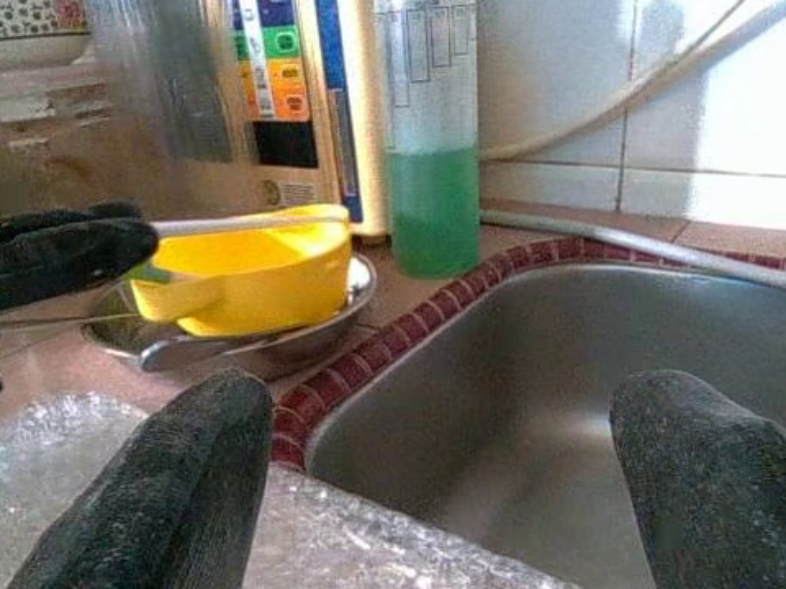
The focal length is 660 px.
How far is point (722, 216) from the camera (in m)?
0.495
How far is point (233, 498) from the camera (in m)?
0.080
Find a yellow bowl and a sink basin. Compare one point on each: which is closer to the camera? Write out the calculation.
Yellow bowl: at (251, 280), depth ≈ 31.1 cm
Sink basin: at (480, 436), depth ≈ 46.3 cm
Comparison: 31.1 < 46.3
Closer: yellow bowl
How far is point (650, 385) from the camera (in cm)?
9.6
